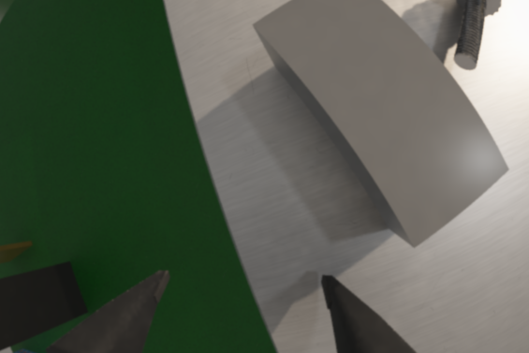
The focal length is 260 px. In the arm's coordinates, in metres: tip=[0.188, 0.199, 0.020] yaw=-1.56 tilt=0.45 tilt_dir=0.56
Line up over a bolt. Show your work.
Bolt: pixel (474, 11)
Spot straight below the gripper: (255, 266)
Offset right in the image ≈ 0.110 m
Offset up in the image ≈ 0.123 m
Image right, in the arm's axes = (cos(yaw), sin(yaw)) = (cos(-1.56), sin(-1.56)) = (0.011, -1.000)
Image up, in the arm's axes = (-sin(yaw), cos(yaw)) = (1.000, 0.011)
Move = offset right × image right + offset up × image up = 0.110 × (0.011, -1.000) + 0.123 × (1.000, 0.011) = (0.124, -0.109) m
Target = tip + move = (0.188, 0.199) + (0.124, -0.109) = (0.312, 0.090) m
Length of the move = √(0.124² + (-0.109)²) = 0.165 m
Lined up before moving (within 0.02 m)? 0.165 ≥ 0.02, so no
